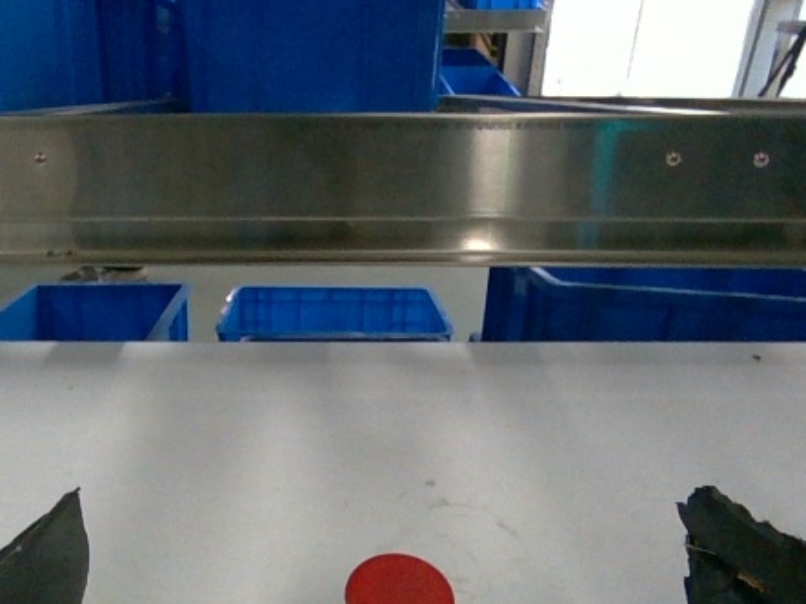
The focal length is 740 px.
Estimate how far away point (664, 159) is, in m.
0.47
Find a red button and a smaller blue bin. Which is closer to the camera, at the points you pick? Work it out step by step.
Red button: pixel (401, 603), depth ≈ 25.3 cm
Smaller blue bin: pixel (259, 312), depth ≈ 156.8 cm
Comparison: 25.3 < 156.8
Closer to the camera: red button
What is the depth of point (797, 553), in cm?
8.3
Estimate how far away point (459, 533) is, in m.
0.39
